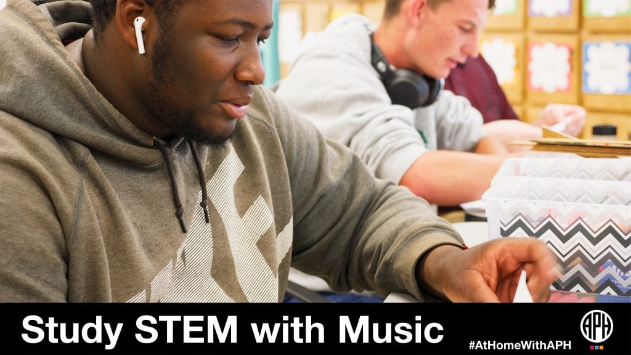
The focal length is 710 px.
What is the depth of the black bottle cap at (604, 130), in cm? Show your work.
Edges: (591, 130), (617, 130)
Real span ≈ 6.5 cm
Span in pixels = 617 - 591 = 26 px
Distance from the camera = focal length · real span / span in pixels = 710 · 6.5 / 26 = 177.5 cm
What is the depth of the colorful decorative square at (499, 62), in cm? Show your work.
Edges: (500, 36), (500, 83)
Real span ≈ 21.6 cm
Span in pixels = 83 - 36 = 47 px
Distance from the camera = focal length · real span / span in pixels = 710 · 21.6 / 47 = 326.3 cm
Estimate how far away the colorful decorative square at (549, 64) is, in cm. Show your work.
Edges: (549, 41), (550, 93)
Real span ≈ 23.3 cm
Span in pixels = √((550 - 549)² + (93 - 41)²) = 52 px
Distance from the camera = focal length · real span / span in pixels = 710 · 23.3 / 52 = 318.1 cm
